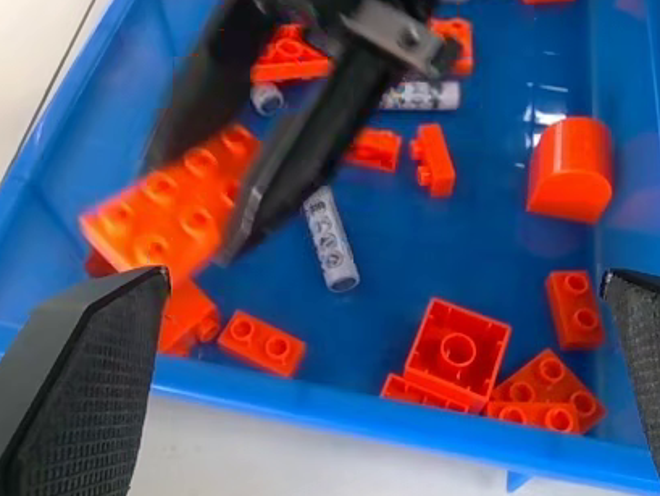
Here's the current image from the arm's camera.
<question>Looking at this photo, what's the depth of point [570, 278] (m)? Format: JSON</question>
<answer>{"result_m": 0.246}</answer>
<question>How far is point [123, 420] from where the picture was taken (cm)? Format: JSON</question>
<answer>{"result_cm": 8.1}</answer>
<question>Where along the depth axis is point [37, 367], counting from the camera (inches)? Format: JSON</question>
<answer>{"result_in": 2.6}</answer>
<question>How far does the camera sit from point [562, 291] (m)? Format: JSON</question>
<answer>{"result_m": 0.245}</answer>
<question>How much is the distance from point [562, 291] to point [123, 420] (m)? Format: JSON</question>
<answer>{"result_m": 0.201}</answer>
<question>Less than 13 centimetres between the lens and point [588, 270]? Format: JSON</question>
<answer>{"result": false}</answer>
